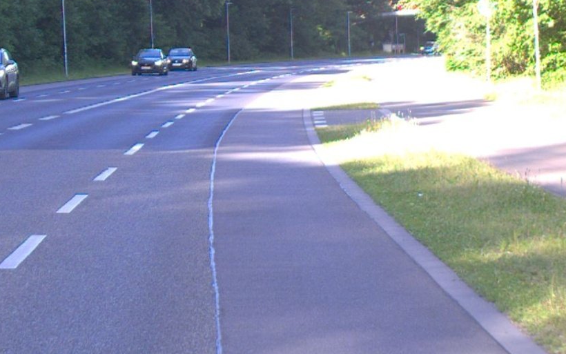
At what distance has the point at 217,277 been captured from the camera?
1655cm

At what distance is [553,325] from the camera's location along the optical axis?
44.8ft

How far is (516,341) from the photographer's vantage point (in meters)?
13.2

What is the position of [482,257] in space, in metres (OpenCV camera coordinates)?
(1.51, 0.60, 18.09)

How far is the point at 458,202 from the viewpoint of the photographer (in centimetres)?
2418

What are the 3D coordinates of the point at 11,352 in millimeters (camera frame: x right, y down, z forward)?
(-1416, 911, 12320)

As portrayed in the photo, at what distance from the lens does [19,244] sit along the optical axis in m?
19.3

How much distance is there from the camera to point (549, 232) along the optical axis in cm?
1968

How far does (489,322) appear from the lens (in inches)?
555

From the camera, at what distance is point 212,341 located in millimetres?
13052

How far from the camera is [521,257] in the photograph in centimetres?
1801

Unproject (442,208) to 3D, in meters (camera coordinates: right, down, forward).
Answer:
(1.56, 0.31, 23.29)
